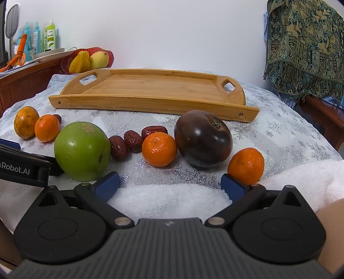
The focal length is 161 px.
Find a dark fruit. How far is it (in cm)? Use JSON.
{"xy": [203, 138], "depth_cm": 14.5}
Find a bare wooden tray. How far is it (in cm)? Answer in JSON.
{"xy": [150, 85], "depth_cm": 35.2}
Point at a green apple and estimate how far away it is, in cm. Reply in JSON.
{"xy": [82, 151], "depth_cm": 12.0}
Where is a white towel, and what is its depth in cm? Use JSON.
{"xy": [168, 198], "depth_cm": 11.9}
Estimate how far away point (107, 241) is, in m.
0.045
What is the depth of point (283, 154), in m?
0.188
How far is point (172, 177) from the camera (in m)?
0.159
